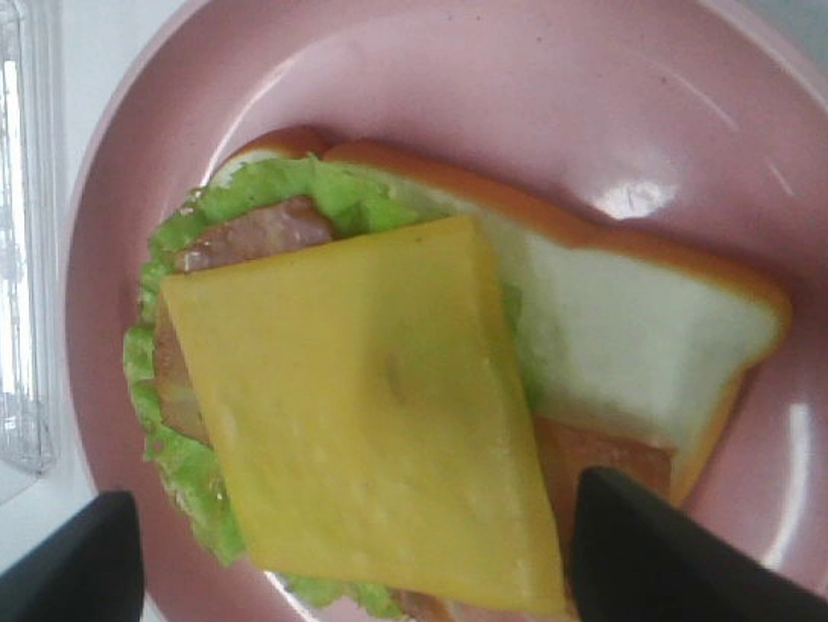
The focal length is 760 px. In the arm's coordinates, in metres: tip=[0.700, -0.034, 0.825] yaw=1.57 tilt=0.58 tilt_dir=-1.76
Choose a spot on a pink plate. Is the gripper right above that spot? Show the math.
Pink plate: at (673, 114)
Spot straight below the gripper: (446, 449)
Error right in the image ≈ 0.032 m
Error up in the image ≈ 0.065 m
Image right, in the arm's axes = (cos(yaw), sin(yaw)) = (cos(1.57), sin(1.57)) = (0.001, 1.000)
Image up, in the arm's axes = (-sin(yaw), cos(yaw)) = (-1.000, 0.001)
Move = error right × image right + error up × image up = 0.032 × (0.001, 1.000) + 0.065 × (-1.000, 0.001) = (-0.065, 0.032) m
Goal = tip + move = (0.700, -0.034) + (-0.065, 0.032) = (0.635, -0.002) m
Length of the move = √((-0.065)² + 0.032²) = 0.072 m
Lined up (within 0.02 m)? 0.072 ≥ 0.02, so no
